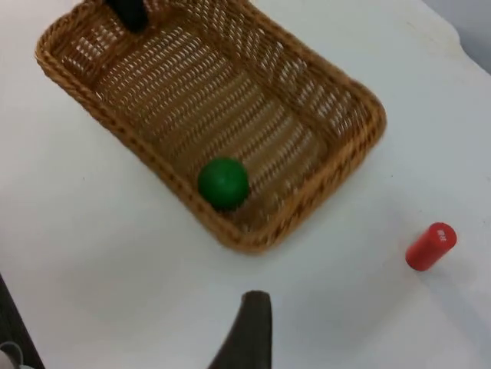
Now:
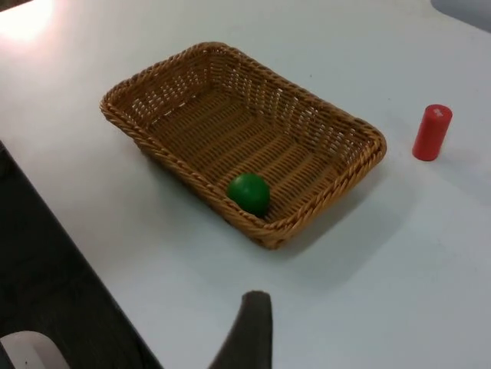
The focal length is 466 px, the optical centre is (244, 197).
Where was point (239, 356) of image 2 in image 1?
on the gripper
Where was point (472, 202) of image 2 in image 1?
[456, 333]
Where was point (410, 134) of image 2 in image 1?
[407, 230]
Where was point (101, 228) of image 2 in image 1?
[59, 319]
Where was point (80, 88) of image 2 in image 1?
[49, 108]
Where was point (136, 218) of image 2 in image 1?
[98, 309]
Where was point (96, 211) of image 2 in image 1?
[54, 292]
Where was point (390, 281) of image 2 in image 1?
out of view
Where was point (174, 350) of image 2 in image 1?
out of view
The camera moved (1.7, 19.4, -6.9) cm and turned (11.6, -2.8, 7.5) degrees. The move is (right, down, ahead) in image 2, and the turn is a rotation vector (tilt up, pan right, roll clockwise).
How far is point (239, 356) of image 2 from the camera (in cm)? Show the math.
Same point in image 1: it moves with the camera, so can't triangulate
Estimated depth ≈ 8.6 cm
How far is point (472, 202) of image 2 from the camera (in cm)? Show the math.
Same point in image 1: (456, 333)
Lens distortion: small
Corrected for the turn = (456, 333) rotated by (-11.6, 2.8, -7.5) degrees = (527, 413)
Parallax in y = 413 - 202 = 211 px
Pixels from centre = 413 - 197 = 216 px
Depth = (focal length * move down - pixels from centre * move ahead) / parallax = (466 * 19.4 - 216 * (-6.9)) / 211 = (9040.4 - (-1490.4)) / 211 = 10530.8 / 211 = 49.9 cm
